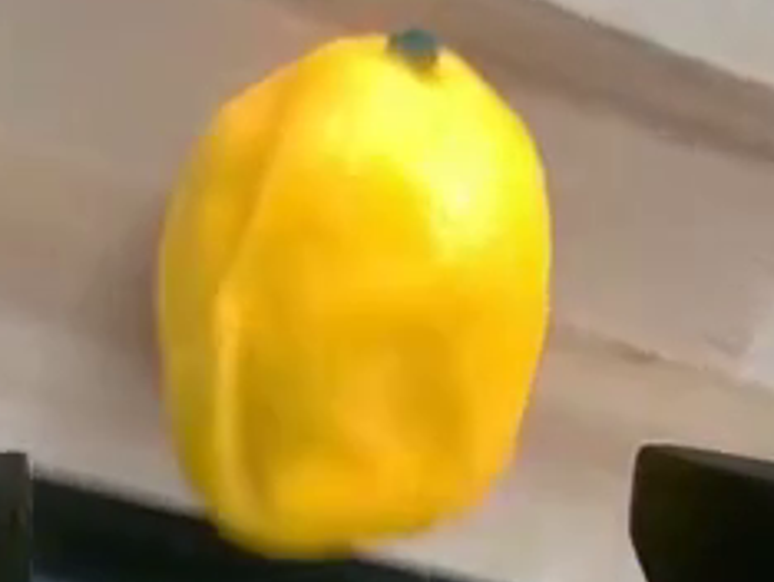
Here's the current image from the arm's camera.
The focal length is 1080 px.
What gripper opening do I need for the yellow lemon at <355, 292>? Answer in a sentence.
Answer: To grasp the yellow lemon at <355, 292>, the gripper must open about 4.5 centimetres.
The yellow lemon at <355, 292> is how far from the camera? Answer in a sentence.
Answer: Looking through the camera, the yellow lemon at <355, 292> is about 11.1 centimetres away.
